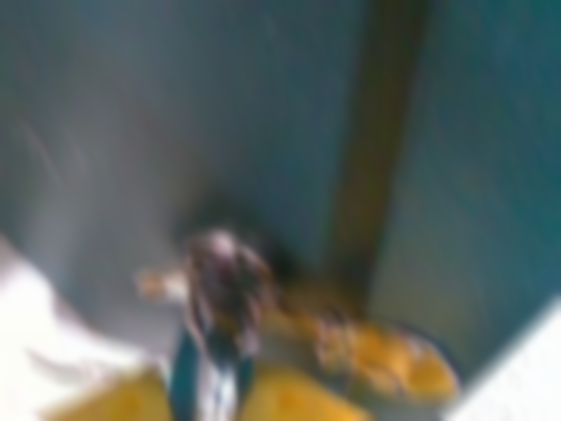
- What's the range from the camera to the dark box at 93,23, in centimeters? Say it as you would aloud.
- five centimetres
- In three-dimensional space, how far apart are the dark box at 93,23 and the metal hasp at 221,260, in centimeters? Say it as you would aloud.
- four centimetres
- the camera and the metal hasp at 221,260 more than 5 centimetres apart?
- yes
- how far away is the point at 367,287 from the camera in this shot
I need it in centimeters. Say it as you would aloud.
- eight centimetres
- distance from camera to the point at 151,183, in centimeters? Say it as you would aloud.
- seven centimetres
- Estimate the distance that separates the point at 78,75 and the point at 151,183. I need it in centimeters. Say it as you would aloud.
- two centimetres
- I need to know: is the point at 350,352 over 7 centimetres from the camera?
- yes
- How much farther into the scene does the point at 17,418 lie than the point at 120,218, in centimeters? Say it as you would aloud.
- four centimetres
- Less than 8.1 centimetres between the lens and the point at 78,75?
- yes
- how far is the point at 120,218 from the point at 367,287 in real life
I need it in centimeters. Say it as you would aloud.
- three centimetres
